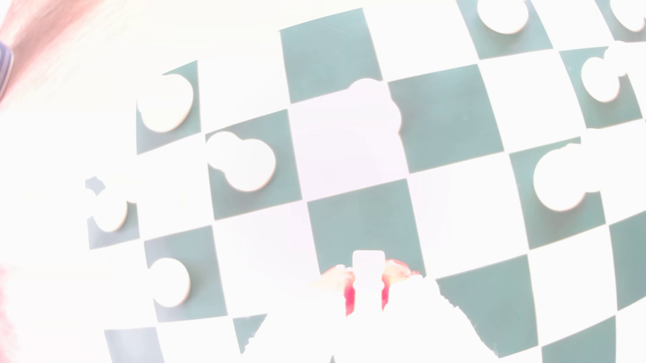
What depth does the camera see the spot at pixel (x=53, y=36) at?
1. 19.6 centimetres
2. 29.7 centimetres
1
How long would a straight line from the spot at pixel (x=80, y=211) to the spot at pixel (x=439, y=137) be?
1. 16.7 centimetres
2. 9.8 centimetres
1
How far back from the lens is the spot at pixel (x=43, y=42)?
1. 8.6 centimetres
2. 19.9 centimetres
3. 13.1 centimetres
2
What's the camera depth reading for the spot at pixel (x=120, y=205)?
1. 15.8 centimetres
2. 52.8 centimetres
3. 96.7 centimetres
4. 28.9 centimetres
1
